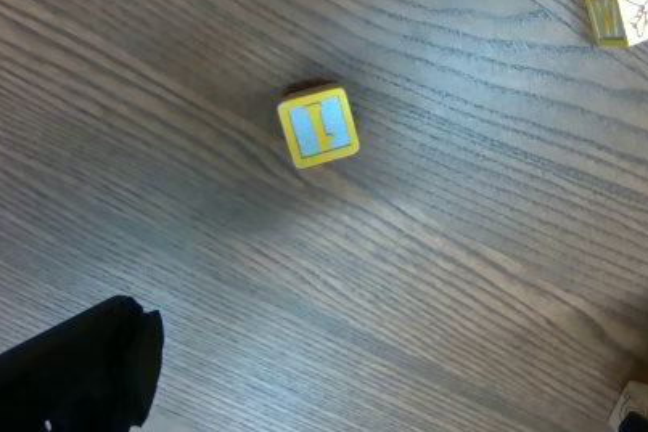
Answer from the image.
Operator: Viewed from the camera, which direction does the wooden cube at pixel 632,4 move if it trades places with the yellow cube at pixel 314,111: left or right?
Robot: left
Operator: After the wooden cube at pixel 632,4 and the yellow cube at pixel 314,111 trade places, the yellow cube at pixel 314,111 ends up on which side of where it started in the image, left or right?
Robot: right
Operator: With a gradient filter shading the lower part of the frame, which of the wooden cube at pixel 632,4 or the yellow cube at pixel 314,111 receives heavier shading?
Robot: the yellow cube
